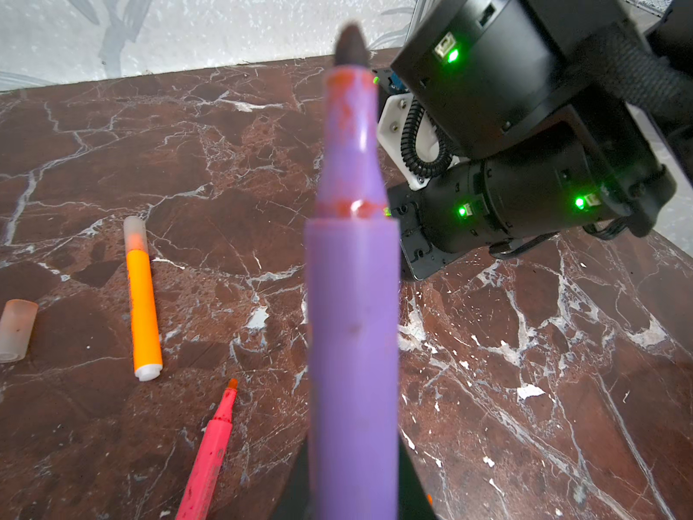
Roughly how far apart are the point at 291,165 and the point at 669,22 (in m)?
0.312

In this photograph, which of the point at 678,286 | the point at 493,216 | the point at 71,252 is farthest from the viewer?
the point at 678,286

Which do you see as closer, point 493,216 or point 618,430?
point 493,216

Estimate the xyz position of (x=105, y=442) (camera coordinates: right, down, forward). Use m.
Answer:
(-0.147, 0.104, 0.183)

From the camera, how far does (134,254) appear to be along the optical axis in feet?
0.786

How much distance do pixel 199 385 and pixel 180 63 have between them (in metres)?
0.451

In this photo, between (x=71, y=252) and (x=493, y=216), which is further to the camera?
(x=71, y=252)

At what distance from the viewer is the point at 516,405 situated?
244mm

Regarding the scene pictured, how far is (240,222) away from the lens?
294 mm

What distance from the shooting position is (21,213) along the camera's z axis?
0.255m

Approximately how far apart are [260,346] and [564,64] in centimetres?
23.6

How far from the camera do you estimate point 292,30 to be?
51.4cm

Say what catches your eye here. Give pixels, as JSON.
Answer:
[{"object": "purple pen", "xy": [353, 336]}]

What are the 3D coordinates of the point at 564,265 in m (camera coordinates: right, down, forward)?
(0.270, 0.007, 0.353)

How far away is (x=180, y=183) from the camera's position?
30.6cm

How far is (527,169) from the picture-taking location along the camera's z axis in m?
0.139

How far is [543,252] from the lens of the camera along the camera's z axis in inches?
14.13

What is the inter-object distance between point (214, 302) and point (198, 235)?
0.228 ft
